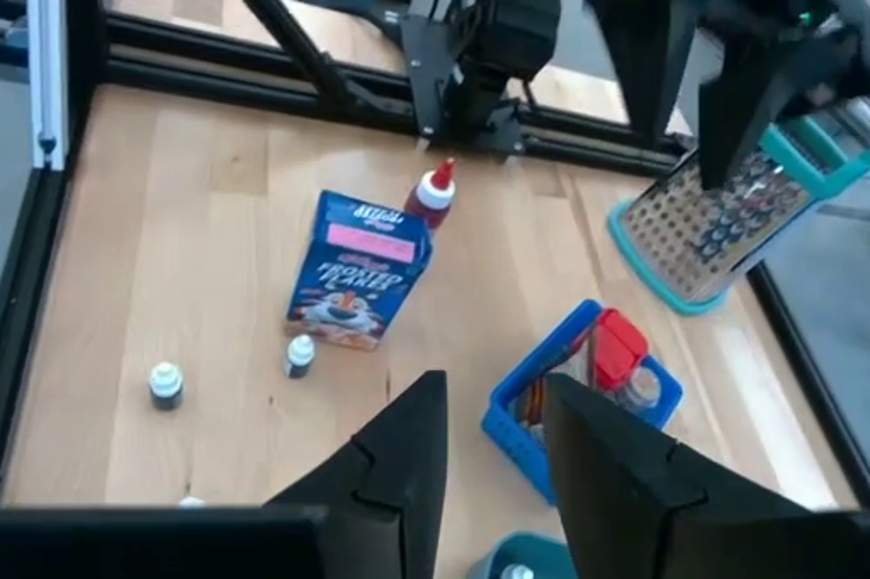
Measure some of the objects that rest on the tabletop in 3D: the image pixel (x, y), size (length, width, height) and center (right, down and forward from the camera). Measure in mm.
- blue cereal box: [361, 264]; [73, 40, 126]; [-59, -2, 394] mm

